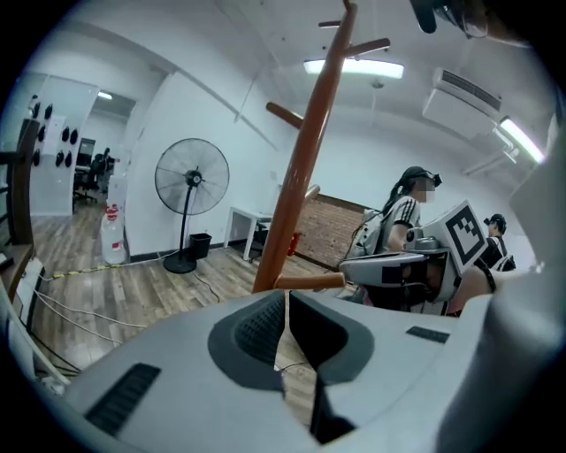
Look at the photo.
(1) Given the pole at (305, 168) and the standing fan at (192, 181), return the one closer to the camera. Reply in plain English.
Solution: The pole is nearer the lens.
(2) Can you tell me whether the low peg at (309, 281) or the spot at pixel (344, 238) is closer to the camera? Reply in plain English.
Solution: The low peg at (309, 281) is in front.
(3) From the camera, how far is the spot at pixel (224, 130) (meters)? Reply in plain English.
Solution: Around 1.50 m.
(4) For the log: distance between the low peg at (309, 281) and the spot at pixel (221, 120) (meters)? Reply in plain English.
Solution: Just about 2.09 m.
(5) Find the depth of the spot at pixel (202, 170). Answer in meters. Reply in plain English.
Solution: Roughly 1.21 m.
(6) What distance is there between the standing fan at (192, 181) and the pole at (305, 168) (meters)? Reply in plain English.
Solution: It's about 1.44 m.
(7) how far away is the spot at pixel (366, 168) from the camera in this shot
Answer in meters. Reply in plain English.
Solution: It's about 2.14 m away.
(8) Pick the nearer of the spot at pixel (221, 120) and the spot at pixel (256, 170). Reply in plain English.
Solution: It looks like the spot at pixel (221, 120) is nearer.
